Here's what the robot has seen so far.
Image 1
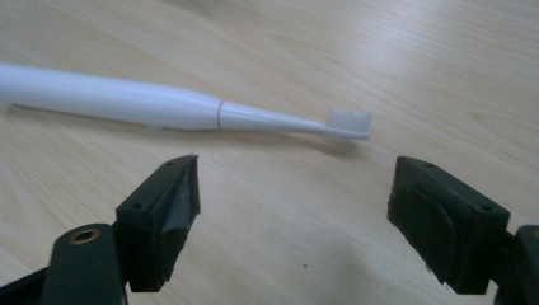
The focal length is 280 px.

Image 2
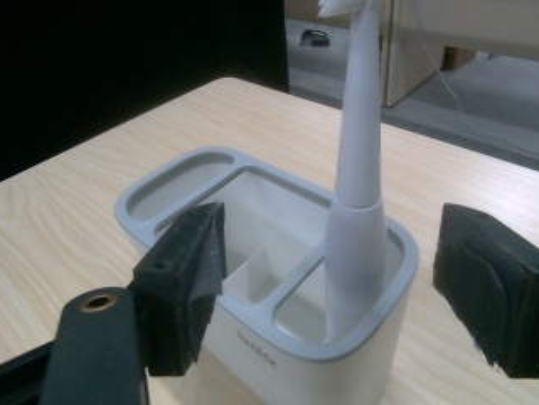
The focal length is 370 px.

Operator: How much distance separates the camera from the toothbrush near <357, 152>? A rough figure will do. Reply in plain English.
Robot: 4 inches, roughly.
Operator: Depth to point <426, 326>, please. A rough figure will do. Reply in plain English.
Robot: Maybe 9 inches.
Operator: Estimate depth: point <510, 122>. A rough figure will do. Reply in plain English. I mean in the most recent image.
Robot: Depth: 64 inches.
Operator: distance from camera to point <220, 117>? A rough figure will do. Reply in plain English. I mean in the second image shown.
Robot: Maybe 20 inches.
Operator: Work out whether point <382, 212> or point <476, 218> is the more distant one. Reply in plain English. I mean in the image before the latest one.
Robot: I think point <382, 212>.
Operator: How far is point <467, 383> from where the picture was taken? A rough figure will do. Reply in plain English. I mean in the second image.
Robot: Approximately 8 inches.
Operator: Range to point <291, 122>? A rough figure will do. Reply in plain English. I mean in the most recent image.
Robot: 18 inches.
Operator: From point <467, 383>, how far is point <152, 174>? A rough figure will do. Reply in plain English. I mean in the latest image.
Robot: Around 9 inches, point to point.
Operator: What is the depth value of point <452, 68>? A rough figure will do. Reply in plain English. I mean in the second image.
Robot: It's about 82 inches away.
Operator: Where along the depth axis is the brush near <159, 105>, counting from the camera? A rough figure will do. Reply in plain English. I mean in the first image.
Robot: I'd say 6 inches.
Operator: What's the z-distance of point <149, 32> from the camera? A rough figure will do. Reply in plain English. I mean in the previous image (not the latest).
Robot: Looks like 9 inches.
